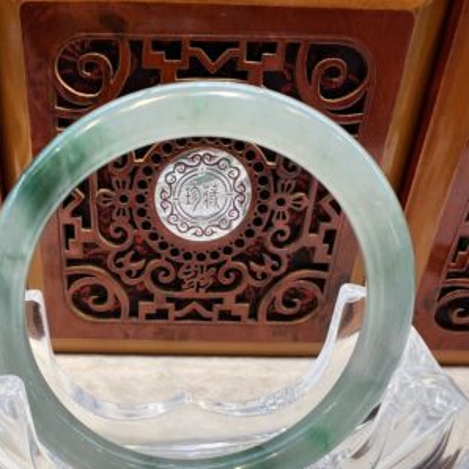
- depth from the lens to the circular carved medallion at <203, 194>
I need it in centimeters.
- That's 25.0 cm.
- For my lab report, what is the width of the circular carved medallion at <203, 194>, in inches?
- My estimate is 0.8 in.
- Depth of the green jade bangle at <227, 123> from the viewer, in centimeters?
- 18.4 cm, roughly.
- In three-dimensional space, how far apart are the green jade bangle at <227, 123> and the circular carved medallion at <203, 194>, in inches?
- Around 2.6 in, point to point.
